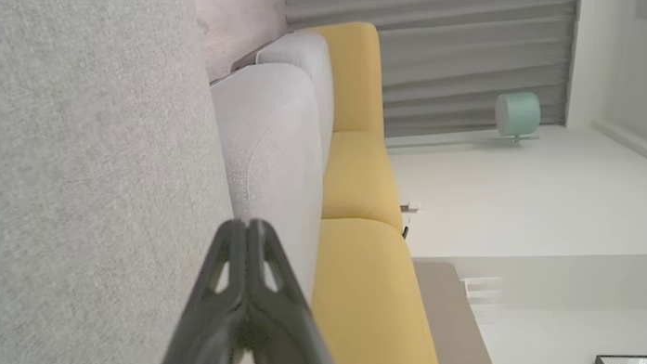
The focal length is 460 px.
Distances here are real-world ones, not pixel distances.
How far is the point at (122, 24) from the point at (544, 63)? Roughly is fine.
13 feet.
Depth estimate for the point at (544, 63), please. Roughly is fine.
12 feet.
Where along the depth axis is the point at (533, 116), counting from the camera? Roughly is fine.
10 feet.
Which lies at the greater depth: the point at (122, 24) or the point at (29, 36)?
The point at (122, 24).
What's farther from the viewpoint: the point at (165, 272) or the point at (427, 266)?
The point at (427, 266).
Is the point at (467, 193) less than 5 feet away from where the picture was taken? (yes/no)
No.
